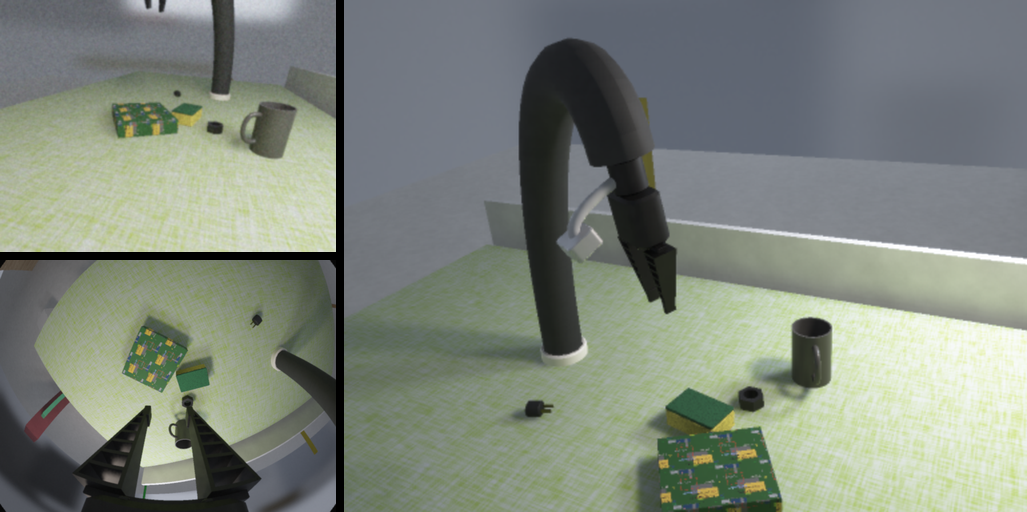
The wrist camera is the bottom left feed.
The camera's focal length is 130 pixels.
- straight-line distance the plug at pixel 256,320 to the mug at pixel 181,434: 0.451 metres
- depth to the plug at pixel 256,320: 0.278 metres
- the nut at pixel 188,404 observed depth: 0.448 metres
